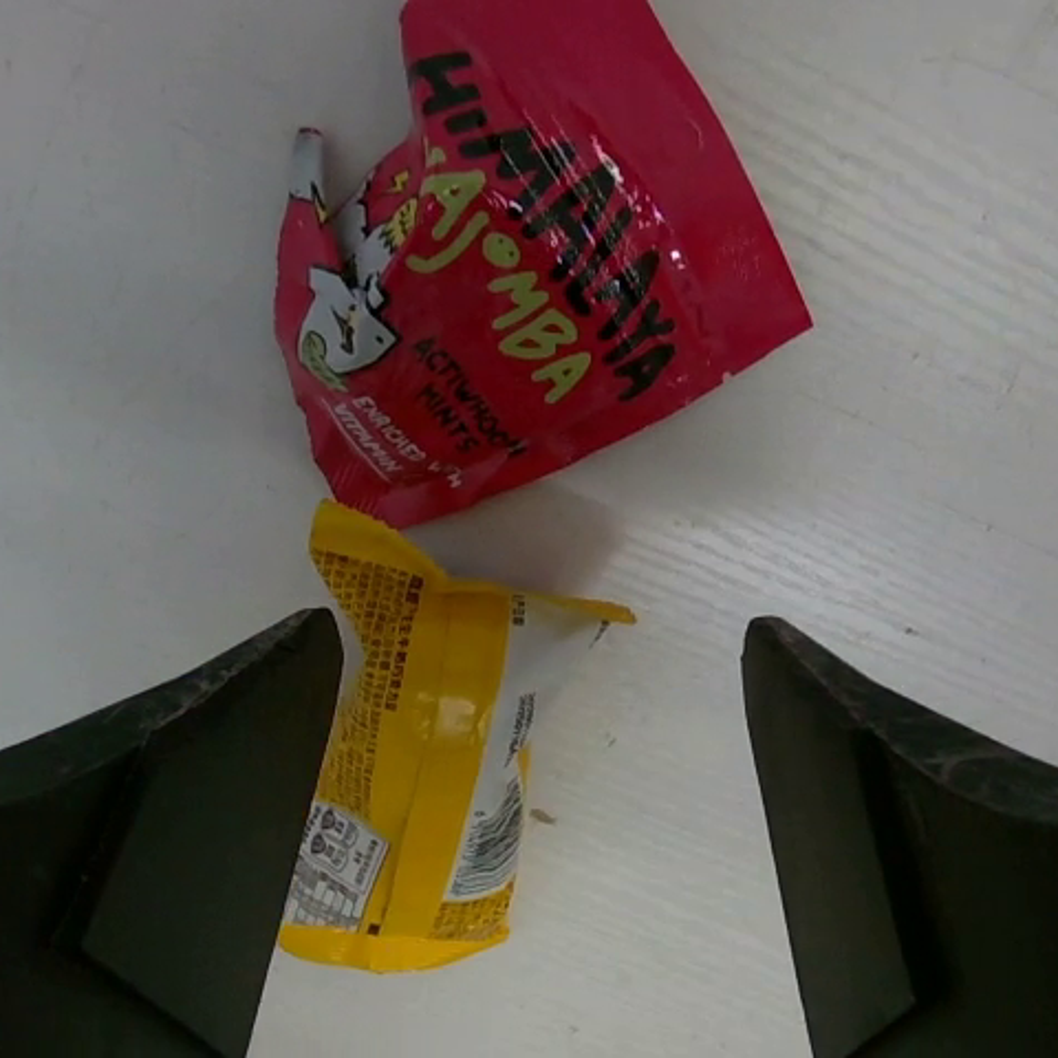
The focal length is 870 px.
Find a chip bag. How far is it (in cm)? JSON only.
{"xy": [556, 265], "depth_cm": 14.5}
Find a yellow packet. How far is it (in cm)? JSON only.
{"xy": [404, 869], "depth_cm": 19.6}
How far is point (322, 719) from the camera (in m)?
0.144
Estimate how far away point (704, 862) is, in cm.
22.5
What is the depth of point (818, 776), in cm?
10.5
